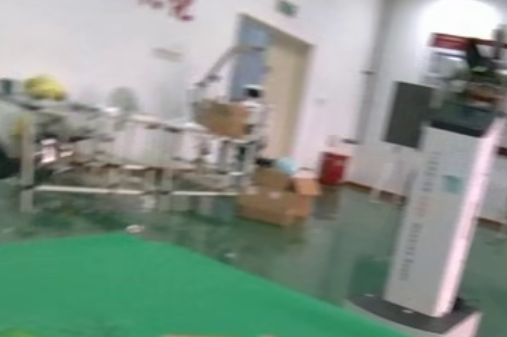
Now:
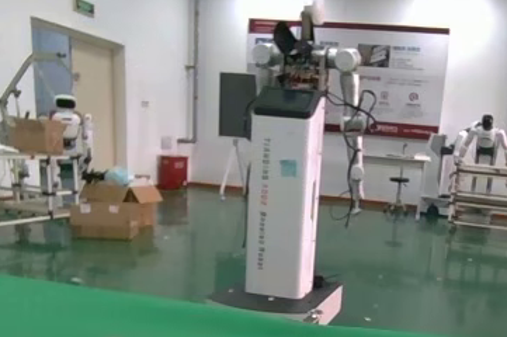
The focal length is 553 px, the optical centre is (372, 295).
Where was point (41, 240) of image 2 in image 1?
[208, 213]
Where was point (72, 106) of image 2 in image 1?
[257, 95]
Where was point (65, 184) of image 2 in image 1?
[238, 166]
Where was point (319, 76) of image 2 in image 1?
[499, 96]
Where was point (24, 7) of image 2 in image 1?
[237, 4]
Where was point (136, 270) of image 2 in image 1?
[283, 256]
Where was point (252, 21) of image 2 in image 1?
[435, 35]
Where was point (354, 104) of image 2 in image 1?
out of view
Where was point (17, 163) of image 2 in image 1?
[203, 141]
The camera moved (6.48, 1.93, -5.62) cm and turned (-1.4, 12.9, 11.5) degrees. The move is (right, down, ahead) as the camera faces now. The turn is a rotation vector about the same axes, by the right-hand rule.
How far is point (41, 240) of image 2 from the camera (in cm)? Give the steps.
In image 1: (208, 213)
Lens distortion: small
With the camera's turn undone = (208, 213) rotated by (1.4, -12.9, -11.5) degrees = (43, 241)
Shift in x = 43 - 41 = 2 px, too small to triangulate
Depth ~ 445.5 cm
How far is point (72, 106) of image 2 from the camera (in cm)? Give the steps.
In image 1: (257, 95)
Lens distortion: small
With the camera's turn undone = (257, 95) rotated by (1.4, -12.9, -11.5) degrees = (73, 104)
Shift in y = 104 - 106 = -2 px, too small to triangulate
Depth ~ 516.9 cm
